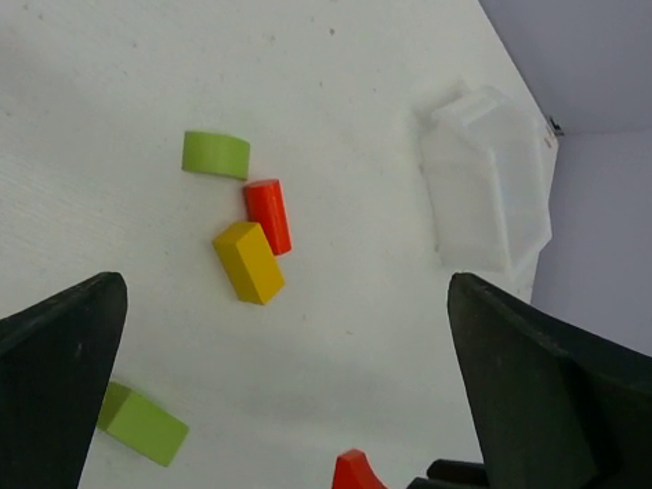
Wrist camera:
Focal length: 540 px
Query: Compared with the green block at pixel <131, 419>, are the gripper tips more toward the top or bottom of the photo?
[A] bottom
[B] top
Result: B
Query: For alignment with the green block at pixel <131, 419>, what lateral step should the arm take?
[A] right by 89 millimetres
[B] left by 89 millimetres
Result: B
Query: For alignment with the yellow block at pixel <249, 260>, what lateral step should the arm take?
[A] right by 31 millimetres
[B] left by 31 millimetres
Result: B
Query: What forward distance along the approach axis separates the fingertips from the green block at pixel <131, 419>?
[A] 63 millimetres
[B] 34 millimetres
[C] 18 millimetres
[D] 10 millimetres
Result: B
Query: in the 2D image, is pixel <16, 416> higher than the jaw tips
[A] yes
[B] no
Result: B
